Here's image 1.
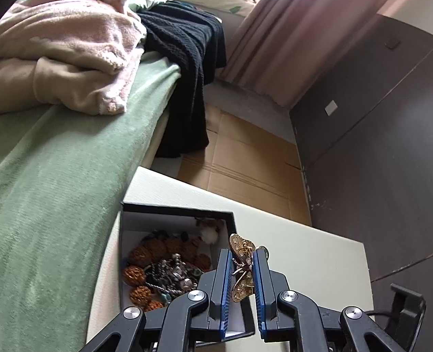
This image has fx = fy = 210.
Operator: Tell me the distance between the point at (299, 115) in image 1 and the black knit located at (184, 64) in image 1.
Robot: Roughly 117.9 centimetres.
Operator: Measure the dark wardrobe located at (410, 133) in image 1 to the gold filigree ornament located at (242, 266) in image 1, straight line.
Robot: Roughly 88.4 centimetres.
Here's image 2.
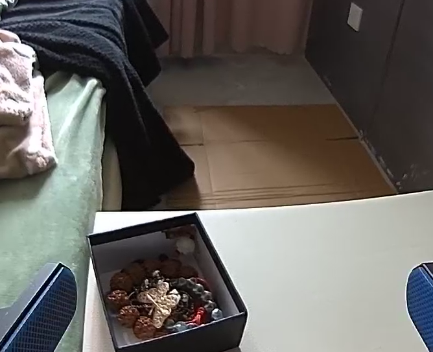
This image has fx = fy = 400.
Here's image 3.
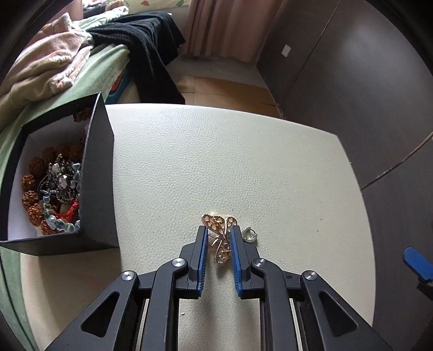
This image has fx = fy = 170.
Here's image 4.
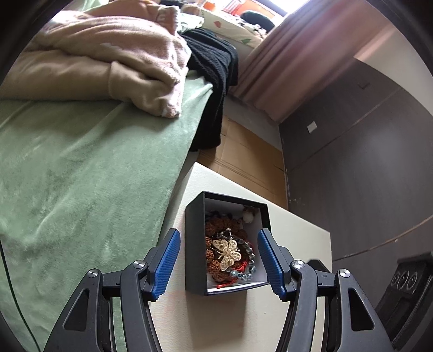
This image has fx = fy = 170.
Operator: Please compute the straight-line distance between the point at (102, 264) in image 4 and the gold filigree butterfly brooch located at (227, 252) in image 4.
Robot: Roughly 15.2 centimetres.
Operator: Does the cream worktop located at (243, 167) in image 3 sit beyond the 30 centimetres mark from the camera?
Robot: No.
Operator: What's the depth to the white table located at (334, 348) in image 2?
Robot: Roughly 31.7 centimetres.
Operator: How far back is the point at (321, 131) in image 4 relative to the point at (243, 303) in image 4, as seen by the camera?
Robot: Roughly 79.9 centimetres.
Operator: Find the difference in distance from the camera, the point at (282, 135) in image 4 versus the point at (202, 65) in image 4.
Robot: Roughly 103.9 centimetres.
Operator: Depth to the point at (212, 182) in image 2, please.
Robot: Roughly 112.2 centimetres.
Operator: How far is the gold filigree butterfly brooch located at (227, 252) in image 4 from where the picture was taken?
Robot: Roughly 19.4 centimetres.
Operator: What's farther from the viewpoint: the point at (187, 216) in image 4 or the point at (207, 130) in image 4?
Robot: The point at (207, 130) in image 4.
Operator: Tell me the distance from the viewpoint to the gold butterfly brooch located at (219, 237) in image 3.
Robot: Roughly 12.1 centimetres.
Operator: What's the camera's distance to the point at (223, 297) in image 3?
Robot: Roughly 10.6 centimetres.
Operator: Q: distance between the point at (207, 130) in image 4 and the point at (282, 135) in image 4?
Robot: Roughly 105.3 centimetres.
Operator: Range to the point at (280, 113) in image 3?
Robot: Roughly 93.8 centimetres.
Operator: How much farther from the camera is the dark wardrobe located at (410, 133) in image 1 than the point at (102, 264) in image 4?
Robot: 40.8 centimetres.
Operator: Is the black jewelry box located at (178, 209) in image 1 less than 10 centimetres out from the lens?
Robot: No.
